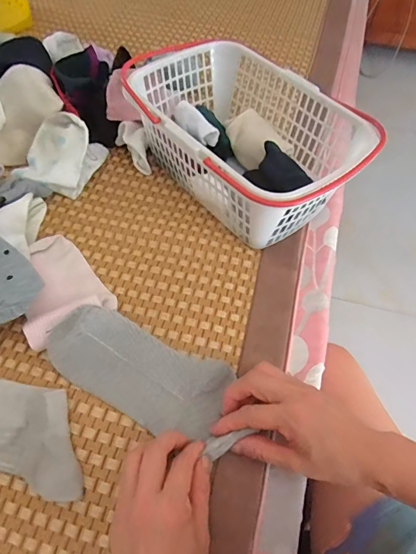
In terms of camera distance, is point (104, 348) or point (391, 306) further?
point (391, 306)

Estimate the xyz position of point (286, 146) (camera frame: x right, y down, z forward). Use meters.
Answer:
(0.103, -0.171, 0.529)

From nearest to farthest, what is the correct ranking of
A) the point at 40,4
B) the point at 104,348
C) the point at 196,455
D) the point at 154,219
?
1. the point at 196,455
2. the point at 104,348
3. the point at 154,219
4. the point at 40,4

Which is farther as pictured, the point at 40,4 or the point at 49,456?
the point at 40,4

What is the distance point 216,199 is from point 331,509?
38.1 cm

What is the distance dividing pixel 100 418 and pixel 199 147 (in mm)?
282

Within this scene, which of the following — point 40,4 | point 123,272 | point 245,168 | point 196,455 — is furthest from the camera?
point 40,4

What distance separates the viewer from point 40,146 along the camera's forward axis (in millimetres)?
519

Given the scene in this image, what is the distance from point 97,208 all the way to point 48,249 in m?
0.088

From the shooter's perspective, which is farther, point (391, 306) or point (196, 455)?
point (391, 306)

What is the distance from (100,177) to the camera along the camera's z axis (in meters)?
0.554

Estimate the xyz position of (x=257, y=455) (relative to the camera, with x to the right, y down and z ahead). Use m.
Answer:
(0.042, 0.151, 0.343)

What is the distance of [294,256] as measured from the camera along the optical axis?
1.602ft

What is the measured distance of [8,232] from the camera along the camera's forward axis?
0.458m

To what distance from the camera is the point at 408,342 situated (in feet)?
3.412

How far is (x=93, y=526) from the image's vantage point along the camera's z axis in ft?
1.115

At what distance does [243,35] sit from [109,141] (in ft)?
1.331

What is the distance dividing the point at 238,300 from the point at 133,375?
14.0 centimetres

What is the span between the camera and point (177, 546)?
10.98 inches

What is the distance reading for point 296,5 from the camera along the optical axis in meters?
0.871

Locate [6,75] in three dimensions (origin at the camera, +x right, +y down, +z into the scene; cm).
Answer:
(-26.7, -26.8, 53.7)

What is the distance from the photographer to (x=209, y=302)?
44.2cm

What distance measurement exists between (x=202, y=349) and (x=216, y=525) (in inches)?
6.06
